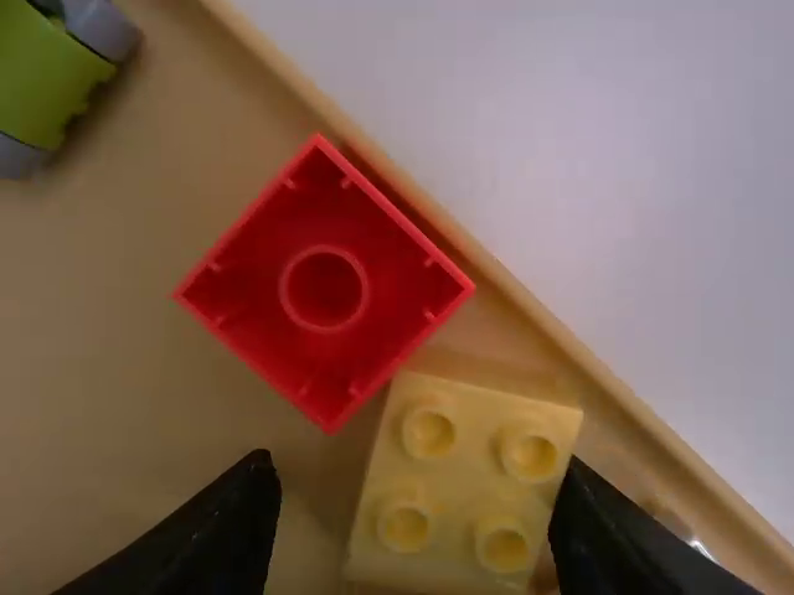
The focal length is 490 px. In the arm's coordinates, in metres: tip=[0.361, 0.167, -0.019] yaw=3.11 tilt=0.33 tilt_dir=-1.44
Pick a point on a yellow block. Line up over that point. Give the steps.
Yellow block: at (467, 484)
Going straight down, the gripper lands at: (410, 477)
Gap right in the picture ~ 0.010 m
Gap up in the picture ~ 0.008 m
Picture right, in the arm's axes = (cos(yaw), sin(yaw)) = (cos(3.11), sin(3.11)) = (-1.000, 0.032)
Picture up, in the arm's axes = (-sin(yaw), cos(yaw)) = (-0.032, -1.000)
Move = gap right * picture right + gap up * picture up = 0.010 * (-1.000, 0.032) + 0.008 * (-0.032, -1.000) = (-0.010, -0.008) m
Target = tip + move = (0.361, 0.167) + (-0.010, -0.008) = (0.351, 0.159) m
Distance to move = sqrt((-0.010)**2 + (-0.008)**2) = 0.013 m
Lined up before moving (within 0.02 m)? 0.013 < 0.02, so yes
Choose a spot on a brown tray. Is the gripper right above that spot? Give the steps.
Brown tray: at (149, 372)
Going straight down, the gripper lands at: (410, 477)
Gap right in the picture ~ -0.052 m
Gap up in the picture ~ 0.020 m
Picture right, in the arm's axes = (cos(yaw), sin(yaw)) = (cos(3.11), sin(3.11)) = (-1.000, 0.032)
Picture up, in the arm's axes = (-sin(yaw), cos(yaw)) = (-0.032, -1.000)
Move = gap right * picture right + gap up * picture up = -0.052 * (-1.000, 0.032) + 0.020 * (-0.032, -1.000) = (0.051, -0.022) m
Target = tip + move = (0.361, 0.167) + (0.051, -0.022) = (0.412, 0.145) m
Distance to move = sqrt(0.051**2 + (-0.022)**2) = 0.056 m
Lined up (within 0.02 m)? 0.056 >= 0.02, so no
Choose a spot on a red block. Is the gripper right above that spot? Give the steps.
Red block: at (324, 288)
Going straight down, the gripper lands at: (410, 477)
Gap right in the picture ~ -0.012 m
Gap up in the picture ~ 0.039 m
Picture right, in the arm's axes = (cos(yaw), sin(yaw)) = (cos(3.11), sin(3.11)) = (-1.000, 0.032)
Picture up, in the arm's axes = (-sin(yaw), cos(yaw)) = (-0.032, -1.000)
Move = gap right * picture right + gap up * picture up = -0.012 * (-1.000, 0.032) + 0.039 * (-0.032, -1.000) = (0.011, -0.039) m
Target = tip + move = (0.361, 0.167) + (0.011, -0.039) = (0.372, 0.128) m
Distance to move = sqrt(0.011**2 + (-0.039)**2) = 0.041 m
Lined up (within 0.02 m)? 0.041 >= 0.02, so no
